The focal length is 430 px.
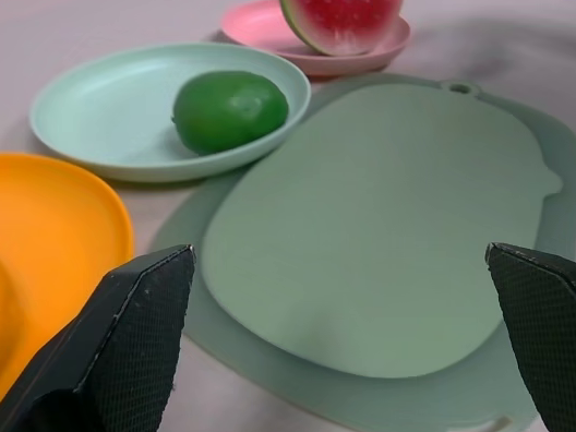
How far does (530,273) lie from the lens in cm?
8.2

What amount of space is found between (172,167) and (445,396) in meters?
0.181

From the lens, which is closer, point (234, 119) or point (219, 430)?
point (219, 430)

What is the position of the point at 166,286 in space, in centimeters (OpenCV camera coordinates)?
(-2.4, 1.4, 8.6)

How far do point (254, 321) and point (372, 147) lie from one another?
16.2 cm

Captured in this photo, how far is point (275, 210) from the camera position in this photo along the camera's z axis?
0.253 m

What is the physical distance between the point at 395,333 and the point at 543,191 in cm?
15.2

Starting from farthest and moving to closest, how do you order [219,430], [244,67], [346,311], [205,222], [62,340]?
[244,67] → [205,222] → [346,311] → [219,430] → [62,340]

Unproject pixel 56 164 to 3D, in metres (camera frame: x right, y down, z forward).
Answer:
(-0.123, -0.028, 0.231)

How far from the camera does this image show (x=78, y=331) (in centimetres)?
6.4

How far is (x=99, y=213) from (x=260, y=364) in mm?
115

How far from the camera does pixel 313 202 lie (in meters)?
0.258

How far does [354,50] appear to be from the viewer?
1.289 ft

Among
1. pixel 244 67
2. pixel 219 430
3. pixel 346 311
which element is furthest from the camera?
pixel 244 67

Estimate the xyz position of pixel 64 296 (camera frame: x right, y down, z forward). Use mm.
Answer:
(-103, 37, 201)

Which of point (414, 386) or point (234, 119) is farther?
point (234, 119)

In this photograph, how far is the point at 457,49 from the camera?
1.450ft

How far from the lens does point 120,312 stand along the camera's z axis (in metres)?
0.067

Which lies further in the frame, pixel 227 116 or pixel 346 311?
pixel 227 116

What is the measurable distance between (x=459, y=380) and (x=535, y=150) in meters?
0.201

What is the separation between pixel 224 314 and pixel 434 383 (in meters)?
0.096

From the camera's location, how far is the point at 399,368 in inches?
6.95

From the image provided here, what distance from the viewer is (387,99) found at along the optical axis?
355mm
